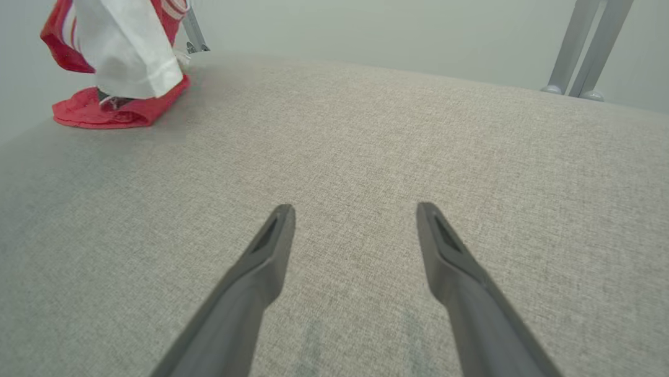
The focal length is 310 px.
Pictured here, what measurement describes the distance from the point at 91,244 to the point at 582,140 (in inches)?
14.90

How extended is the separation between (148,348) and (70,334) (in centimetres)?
5.8

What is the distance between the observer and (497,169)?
0.699ft

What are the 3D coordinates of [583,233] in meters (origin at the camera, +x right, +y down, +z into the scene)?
(0.144, 0.026, 0.168)

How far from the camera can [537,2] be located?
19.39 inches

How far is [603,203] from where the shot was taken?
0.596 ft

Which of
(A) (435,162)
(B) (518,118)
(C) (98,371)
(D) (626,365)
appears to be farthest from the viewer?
(B) (518,118)

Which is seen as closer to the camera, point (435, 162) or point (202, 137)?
point (435, 162)

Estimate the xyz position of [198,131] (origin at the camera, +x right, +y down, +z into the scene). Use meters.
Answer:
(-0.133, -0.056, 0.303)

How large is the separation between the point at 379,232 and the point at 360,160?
0.234 ft

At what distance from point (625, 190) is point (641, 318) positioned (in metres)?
0.094

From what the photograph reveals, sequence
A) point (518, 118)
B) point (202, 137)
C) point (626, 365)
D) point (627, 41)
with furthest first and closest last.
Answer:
point (627, 41) > point (202, 137) > point (518, 118) > point (626, 365)

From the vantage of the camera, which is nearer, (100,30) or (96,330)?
(96,330)

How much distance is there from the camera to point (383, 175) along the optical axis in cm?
22.2

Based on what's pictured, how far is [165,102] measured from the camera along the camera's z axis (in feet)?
1.144

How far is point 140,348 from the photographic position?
0.536ft

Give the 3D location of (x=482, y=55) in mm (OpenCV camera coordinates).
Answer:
(294, -263, 589)

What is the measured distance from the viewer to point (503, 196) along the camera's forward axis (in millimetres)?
194

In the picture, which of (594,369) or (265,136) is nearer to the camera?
(594,369)

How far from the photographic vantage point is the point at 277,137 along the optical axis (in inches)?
10.87

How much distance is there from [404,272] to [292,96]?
0.787ft

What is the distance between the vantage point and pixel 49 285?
204 mm

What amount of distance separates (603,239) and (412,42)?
590 millimetres
